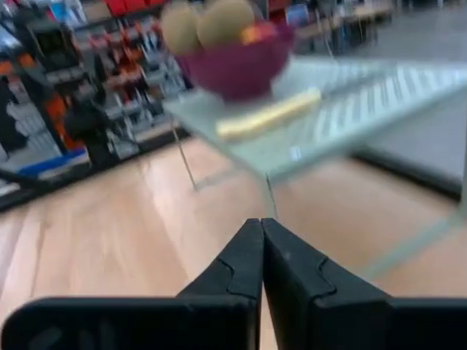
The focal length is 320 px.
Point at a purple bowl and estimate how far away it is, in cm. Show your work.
Pixel: (233, 70)
Opposite edges: (194, 84), (290, 54)
Apparent size = √((290 - 194)² + (84 - 54)²) = 101 px
Actual size ≈ 11.1 cm
Distance from the camera = focal length × actual size / apparent size = 320 × 11.1 / 101 = 35.2 cm
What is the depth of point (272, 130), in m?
0.288
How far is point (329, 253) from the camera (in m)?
0.350
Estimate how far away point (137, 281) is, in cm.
38.8
